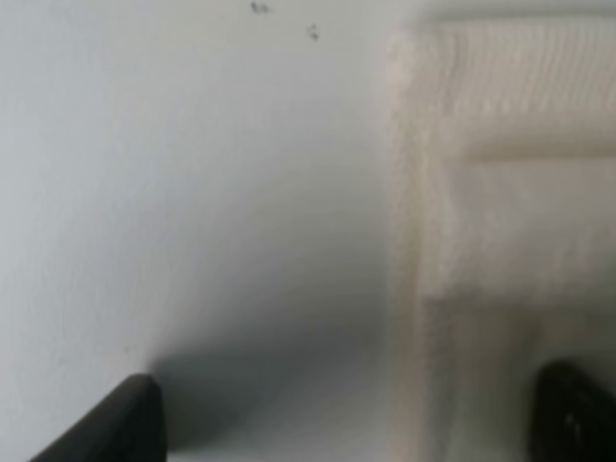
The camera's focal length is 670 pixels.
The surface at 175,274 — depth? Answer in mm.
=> about 118 millimetres
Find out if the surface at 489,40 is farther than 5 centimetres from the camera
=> yes
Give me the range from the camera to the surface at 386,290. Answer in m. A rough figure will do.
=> about 0.12 metres
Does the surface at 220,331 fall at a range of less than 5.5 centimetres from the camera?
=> no
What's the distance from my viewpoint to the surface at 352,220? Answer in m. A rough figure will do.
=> about 0.11 metres
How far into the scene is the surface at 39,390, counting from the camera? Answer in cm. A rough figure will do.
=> about 13 centimetres
